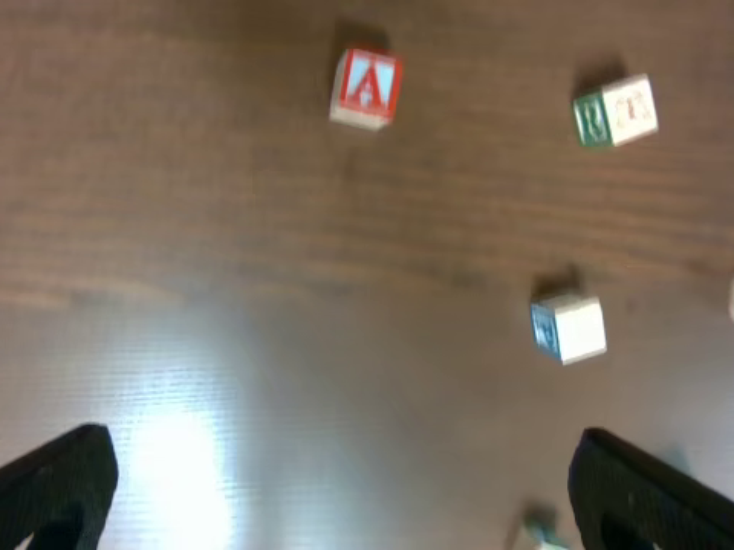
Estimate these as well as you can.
Looking at this photo, what's the depth of the spot at (396, 148)?
Answer:
about 11.5 inches
I'm trying to figure out if the spot at (572, 35) or the spot at (144, 93) is closer to the camera. Which?
Answer:
the spot at (144, 93)
Estimate the distance between the camera and the spot at (485, 324).
Answer:
about 12.7 inches
Find the depth of the spot at (532, 109).
Answer:
about 12.1 inches
Depth reading at the spot at (300, 177)?
Answer:
about 11.1 inches
Along the viewing direction, how far away is the spot at (61, 347)?
Answer:
about 10.4 inches
Work out how far the spot at (396, 148) is from the spot at (532, 109).
Answer:
about 3.5 inches
